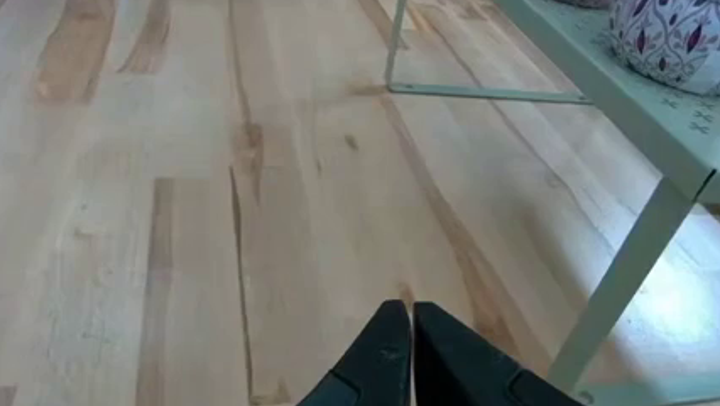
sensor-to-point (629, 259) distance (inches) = 7.5
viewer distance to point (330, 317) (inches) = 10.4
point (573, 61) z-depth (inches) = 8.5
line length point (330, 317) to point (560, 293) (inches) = 5.3
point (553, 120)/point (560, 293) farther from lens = point (553, 120)
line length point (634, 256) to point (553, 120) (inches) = 11.9
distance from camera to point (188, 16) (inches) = 20.0
